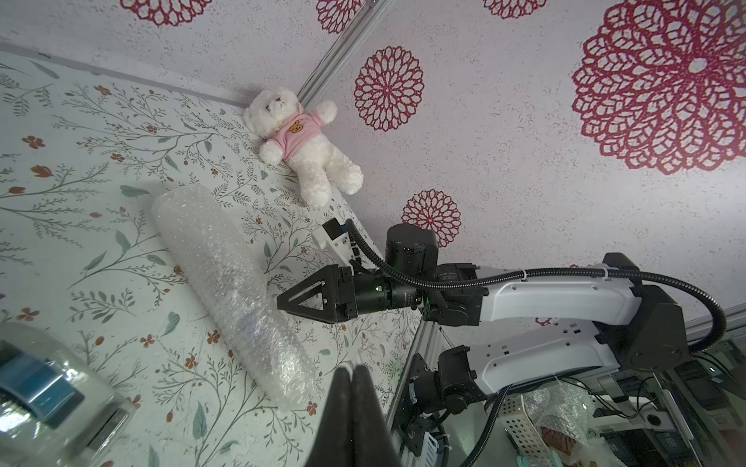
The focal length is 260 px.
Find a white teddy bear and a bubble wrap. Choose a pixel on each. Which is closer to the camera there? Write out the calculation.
White teddy bear: pixel (296, 143), depth ≈ 61.0 cm
Bubble wrap: pixel (208, 247), depth ≈ 33.0 cm
Compare the depths: 33.0 < 61.0
Answer: bubble wrap
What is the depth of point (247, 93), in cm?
68.2
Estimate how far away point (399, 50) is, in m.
0.722
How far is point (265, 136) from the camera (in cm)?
62.0
